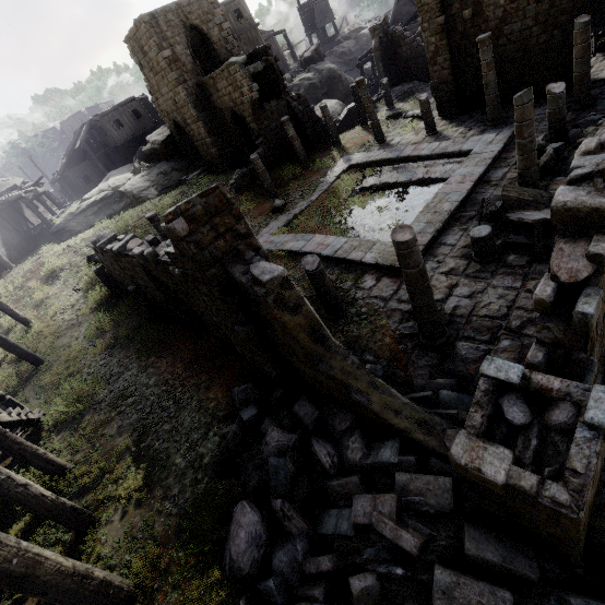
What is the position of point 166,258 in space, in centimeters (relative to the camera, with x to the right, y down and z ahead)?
(-336, -112, 864)

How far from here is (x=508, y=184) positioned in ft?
41.7

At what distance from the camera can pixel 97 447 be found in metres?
10.5

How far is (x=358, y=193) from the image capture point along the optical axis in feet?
60.9

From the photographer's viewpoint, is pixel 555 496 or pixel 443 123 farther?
pixel 443 123

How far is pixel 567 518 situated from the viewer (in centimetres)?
371

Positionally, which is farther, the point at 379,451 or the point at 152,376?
the point at 152,376

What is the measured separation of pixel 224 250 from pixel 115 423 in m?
7.92

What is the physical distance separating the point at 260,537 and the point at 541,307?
6.09 meters

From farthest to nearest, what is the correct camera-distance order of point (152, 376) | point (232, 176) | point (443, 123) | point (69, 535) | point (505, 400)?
point (232, 176)
point (443, 123)
point (152, 376)
point (69, 535)
point (505, 400)

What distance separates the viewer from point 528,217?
9.42 metres

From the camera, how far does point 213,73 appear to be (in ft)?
72.5

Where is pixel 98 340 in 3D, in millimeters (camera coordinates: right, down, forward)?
(-8917, 1609, 15432)

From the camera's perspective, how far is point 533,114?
33.1ft

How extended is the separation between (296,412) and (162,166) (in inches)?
1138

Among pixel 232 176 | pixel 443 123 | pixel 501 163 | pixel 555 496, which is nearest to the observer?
pixel 555 496

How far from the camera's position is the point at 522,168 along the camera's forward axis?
11.1 metres

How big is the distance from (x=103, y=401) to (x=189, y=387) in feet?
11.6

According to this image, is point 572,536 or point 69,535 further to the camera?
point 69,535

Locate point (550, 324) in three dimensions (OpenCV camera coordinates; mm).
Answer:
(3503, 302, 4924)

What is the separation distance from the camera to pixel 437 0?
17.0 m

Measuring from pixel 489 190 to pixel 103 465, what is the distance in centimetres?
1547

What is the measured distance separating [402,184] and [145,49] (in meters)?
20.5
